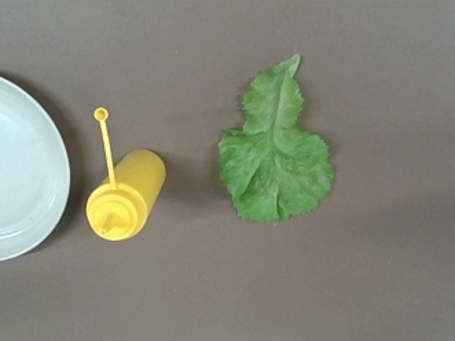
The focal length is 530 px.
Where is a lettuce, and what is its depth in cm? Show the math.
Pixel: (275, 146)
Edges: (250, 87), (292, 216)
Size in pixels = √((292 − 250)² + (216 − 87)²) = 136 px
Actual size ≈ 14.0 cm
Distance from the camera = focal length × actual size ÷ size in pixels = 530 × 14.0 ÷ 136 = 54.6 cm
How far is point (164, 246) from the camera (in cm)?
57.6
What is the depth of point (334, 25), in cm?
51.9
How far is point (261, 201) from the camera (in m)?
0.544
